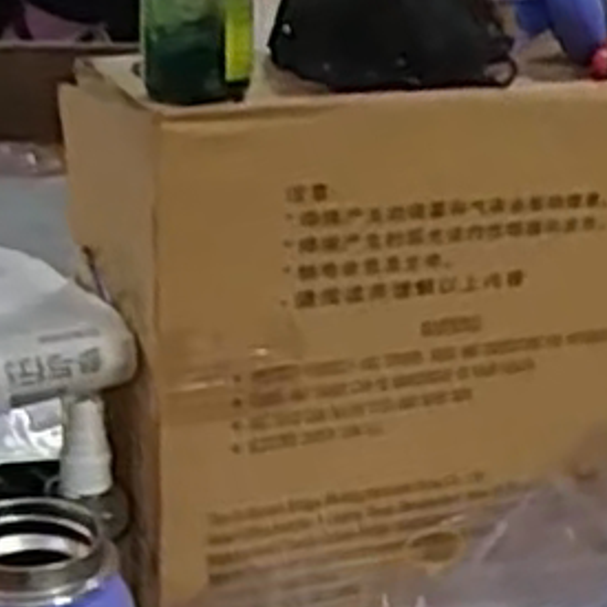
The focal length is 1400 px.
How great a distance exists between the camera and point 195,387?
605 millimetres

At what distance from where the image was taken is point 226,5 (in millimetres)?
566

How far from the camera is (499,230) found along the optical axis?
0.636m

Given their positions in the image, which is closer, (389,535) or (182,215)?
(182,215)

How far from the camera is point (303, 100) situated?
585mm

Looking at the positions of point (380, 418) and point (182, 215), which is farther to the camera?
point (380, 418)

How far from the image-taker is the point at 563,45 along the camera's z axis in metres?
0.722

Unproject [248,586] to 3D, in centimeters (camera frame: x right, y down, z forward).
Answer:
(-2.6, 13.0, 64.4)

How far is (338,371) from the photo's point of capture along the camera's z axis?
62.7cm

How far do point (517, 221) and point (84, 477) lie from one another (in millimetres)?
226

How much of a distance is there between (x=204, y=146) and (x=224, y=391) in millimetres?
108

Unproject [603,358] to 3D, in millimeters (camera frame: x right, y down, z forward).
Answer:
(148, 27, 685)

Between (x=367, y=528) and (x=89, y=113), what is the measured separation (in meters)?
0.227

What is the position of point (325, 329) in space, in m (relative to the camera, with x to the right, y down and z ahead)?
(0.010, 0.012, 0.617)

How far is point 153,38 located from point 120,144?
0.146 ft

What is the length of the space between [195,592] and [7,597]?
179 millimetres

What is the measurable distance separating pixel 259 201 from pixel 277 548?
0.554 feet

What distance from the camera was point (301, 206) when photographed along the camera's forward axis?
587 millimetres

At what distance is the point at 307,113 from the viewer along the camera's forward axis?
0.584 metres

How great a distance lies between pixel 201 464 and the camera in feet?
2.040
